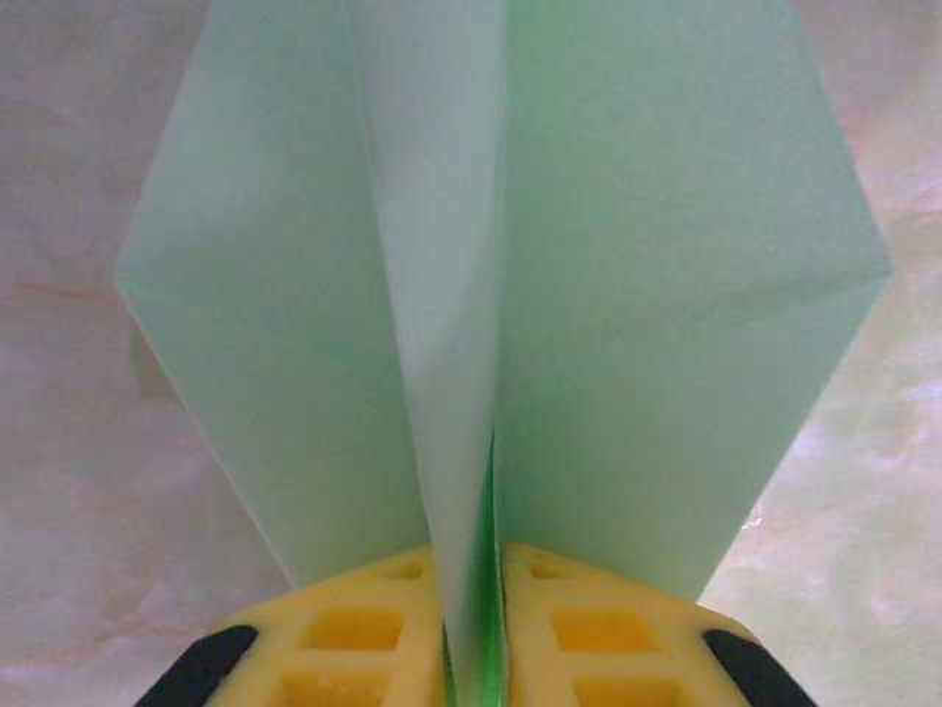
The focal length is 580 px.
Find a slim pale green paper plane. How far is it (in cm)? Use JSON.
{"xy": [567, 234], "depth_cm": 9.4}
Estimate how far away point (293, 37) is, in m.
0.086
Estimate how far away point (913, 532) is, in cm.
11.1
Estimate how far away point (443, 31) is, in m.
0.087
